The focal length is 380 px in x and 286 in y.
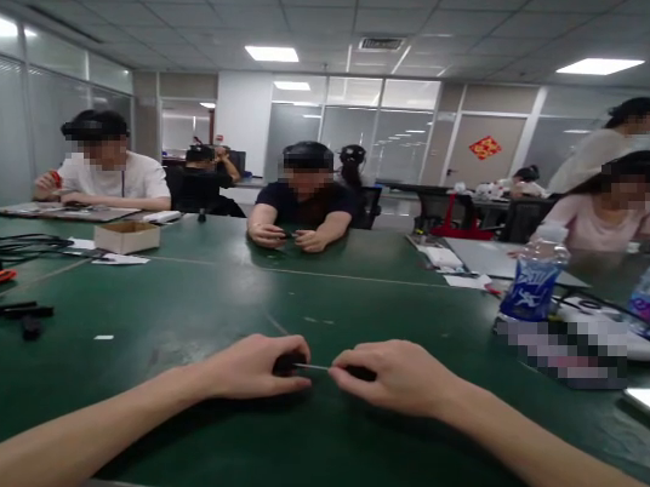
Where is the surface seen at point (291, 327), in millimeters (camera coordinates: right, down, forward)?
(-53, 165, 568)

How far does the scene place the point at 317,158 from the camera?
1292 millimetres

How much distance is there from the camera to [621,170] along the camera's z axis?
148.7 cm

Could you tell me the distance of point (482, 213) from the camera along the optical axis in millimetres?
4169

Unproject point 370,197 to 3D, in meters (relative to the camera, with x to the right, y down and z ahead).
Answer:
(0.313, -0.444, 2.763)

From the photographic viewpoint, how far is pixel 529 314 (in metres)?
0.669

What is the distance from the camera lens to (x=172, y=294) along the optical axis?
2.134ft

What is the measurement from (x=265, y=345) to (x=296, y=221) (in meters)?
1.131

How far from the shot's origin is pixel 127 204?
140.3 centimetres

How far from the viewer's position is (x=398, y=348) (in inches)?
15.36

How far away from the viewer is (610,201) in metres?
1.520

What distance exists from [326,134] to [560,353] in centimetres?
569.6

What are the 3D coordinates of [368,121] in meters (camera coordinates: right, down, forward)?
(0.625, -2.452, 5.682)

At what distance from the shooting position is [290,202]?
1.423 meters

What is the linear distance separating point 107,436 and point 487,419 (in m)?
0.299
